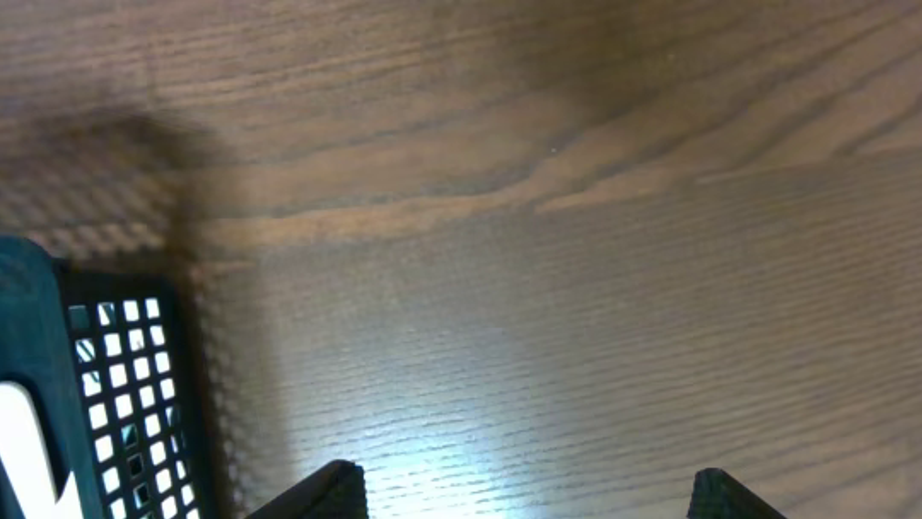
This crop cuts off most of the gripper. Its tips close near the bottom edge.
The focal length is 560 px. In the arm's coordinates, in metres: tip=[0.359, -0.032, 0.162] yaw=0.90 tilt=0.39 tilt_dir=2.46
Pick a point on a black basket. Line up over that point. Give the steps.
Black basket: at (82, 330)
Going straight down, the gripper lands at: (524, 364)
Error right in the picture ≈ -0.160 m
Error up in the picture ≈ 0.021 m
Picture right, in the arm's axes = (cos(yaw), sin(yaw)) = (cos(0.90), sin(0.90)) = (0.622, 0.783)
Picture up, in the arm's axes = (-sin(yaw), cos(yaw)) = (-0.783, 0.622)
Move = error right * picture right + error up * picture up = -0.160 * (0.622, 0.783) + 0.021 * (-0.783, 0.622) = (-0.116, -0.112) m
Target = tip + move = (0.359, -0.032) + (-0.116, -0.112) = (0.243, -0.144) m
Distance to move = sqrt((-0.116)^2 + (-0.112)^2) = 0.161 m
Lined up to begin with (within 0.02 m)? 0.161 >= 0.02, so no
